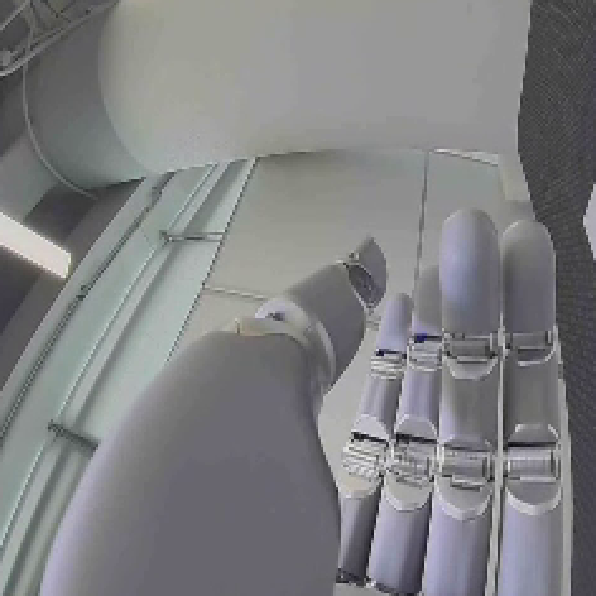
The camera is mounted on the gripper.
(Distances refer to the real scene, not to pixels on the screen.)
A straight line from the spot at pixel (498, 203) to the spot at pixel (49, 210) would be 2.4 m long.
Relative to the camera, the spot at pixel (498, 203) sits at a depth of 1.5 m.
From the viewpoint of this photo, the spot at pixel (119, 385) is 1.6 m away.
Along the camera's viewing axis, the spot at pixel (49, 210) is 1.7 m out.
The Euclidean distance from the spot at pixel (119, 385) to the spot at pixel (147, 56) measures 1.2 m.
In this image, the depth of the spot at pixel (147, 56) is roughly 1.2 m.
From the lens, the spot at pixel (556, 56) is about 0.4 m away.
